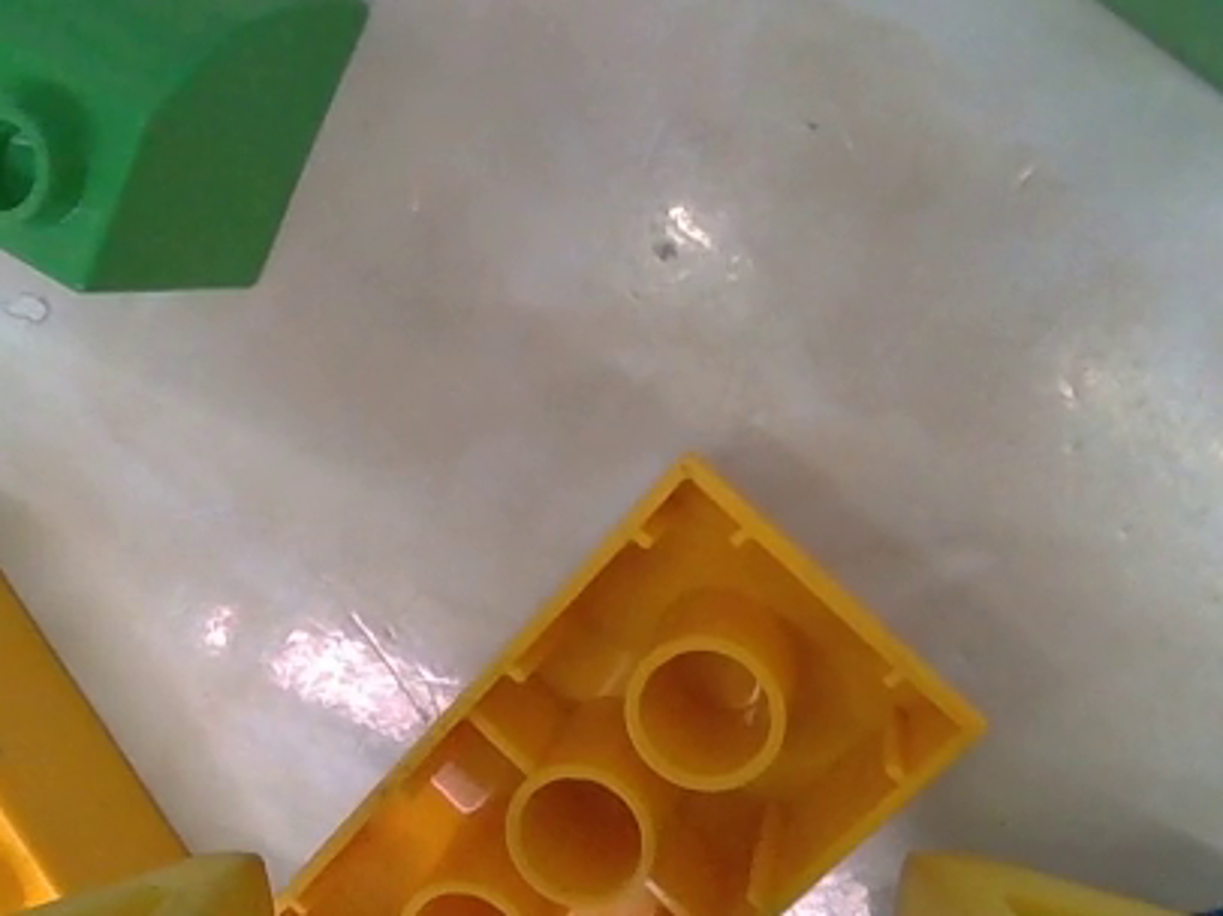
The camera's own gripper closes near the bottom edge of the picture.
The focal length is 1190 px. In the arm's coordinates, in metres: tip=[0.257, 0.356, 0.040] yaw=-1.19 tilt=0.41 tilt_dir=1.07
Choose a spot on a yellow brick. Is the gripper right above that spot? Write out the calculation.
Yellow brick: pixel (628, 818)
Where the gripper would land: (614, 860)
Error right in the picture ≈ -0.001 m
Error up in the picture ≈ 0.001 m
Picture right, in the arm's axes = (cos(yaw), sin(yaw)) = (cos(-1.19), sin(-1.19)) = (0.372, -0.928)
Picture up, in the arm's axes = (-sin(yaw), cos(yaw)) = (0.928, 0.372)
Move = error right × picture right + error up × picture up = -0.001 × (0.372, -0.928) + 0.001 × (0.928, 0.372) = (0.001, 0.001) m
Target = tip + move = (0.257, 0.356) + (0.001, 0.001) = (0.258, 0.357) m
Distance to move = √(0.001² + 0.001²) = 0.001 m
Lined up (within 0.02 m)? 0.001 < 0.02, so yes
